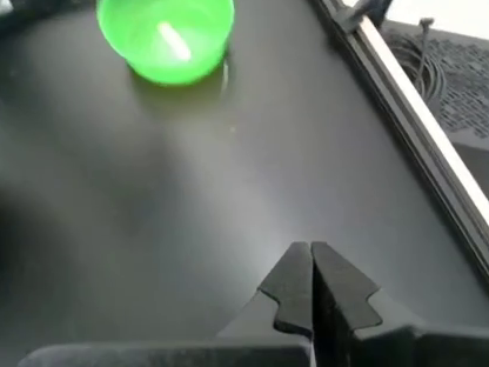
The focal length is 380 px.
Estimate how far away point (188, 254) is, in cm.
31.8
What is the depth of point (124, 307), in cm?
30.2
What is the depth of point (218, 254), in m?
0.32
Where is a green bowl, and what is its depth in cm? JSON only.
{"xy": [165, 18], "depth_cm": 37.4}
